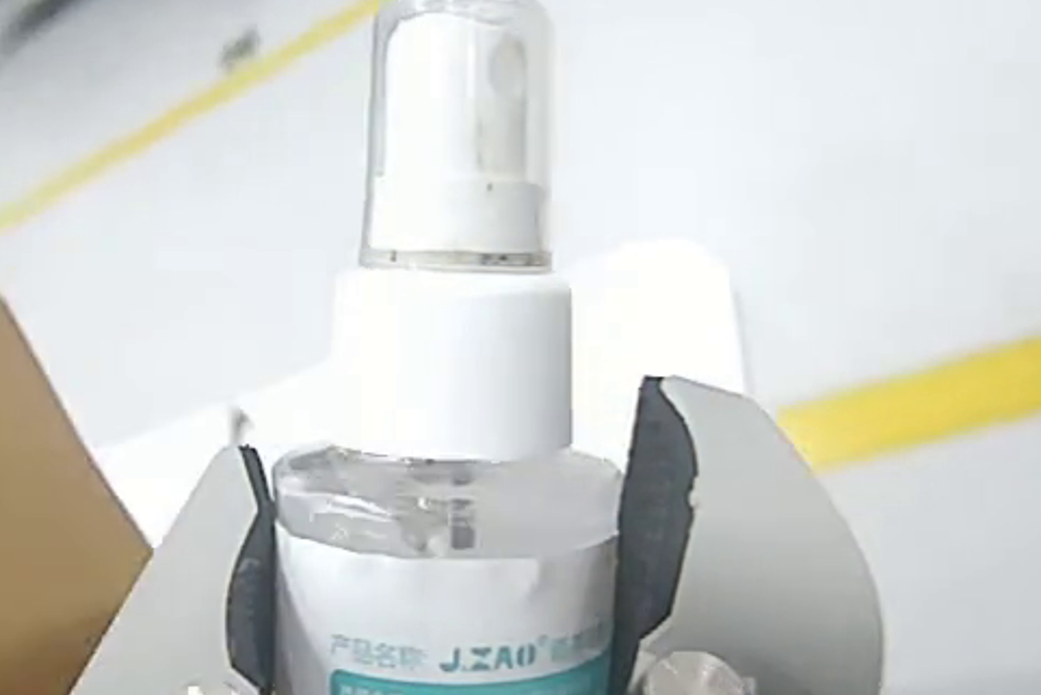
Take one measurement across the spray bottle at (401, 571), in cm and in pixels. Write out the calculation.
Actual size ≈ 3.4 cm
Endpoints: (279, 570), (612, 573)
Size in the image = √((612 - 279)² + (573 - 570)²) = 333 px
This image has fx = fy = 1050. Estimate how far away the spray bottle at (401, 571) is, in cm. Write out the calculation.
Distance from the camera = focal length · actual size / size in the image = 1050 · 3.4 / 333 = 10.7 cm
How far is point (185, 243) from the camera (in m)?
2.137
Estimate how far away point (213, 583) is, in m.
0.104
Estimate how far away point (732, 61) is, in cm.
154.3
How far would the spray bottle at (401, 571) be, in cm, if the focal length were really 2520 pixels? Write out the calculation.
Distance from the camera = focal length · actual size / size in the image = 2520 · 3.4 / 333 = 25.7 cm
